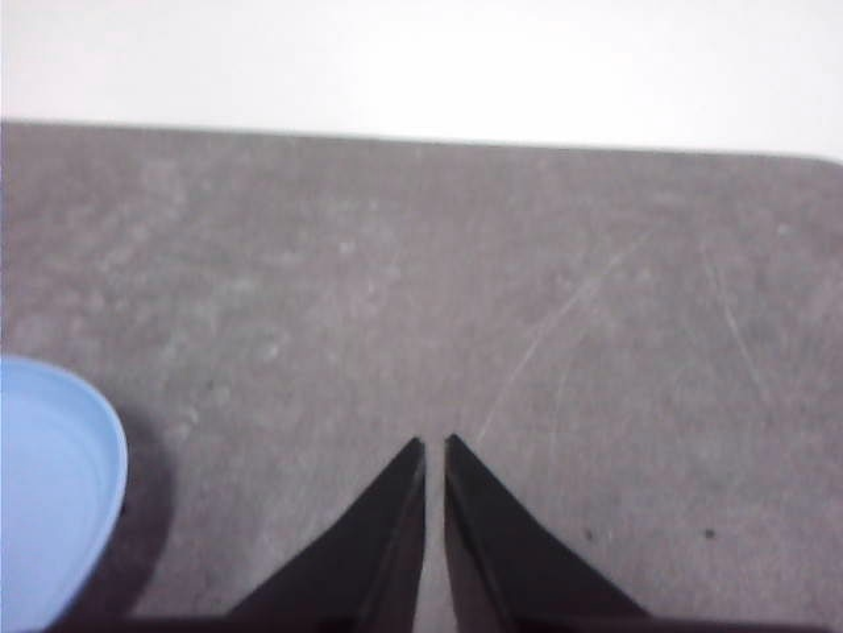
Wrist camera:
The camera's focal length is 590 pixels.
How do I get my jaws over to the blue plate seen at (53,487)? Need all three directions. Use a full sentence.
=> Your fingertips get to the blue plate seen at (53,487) if you move the hand 165 millimeters to the left, 92 millimeters down and 111 millimeters forward.
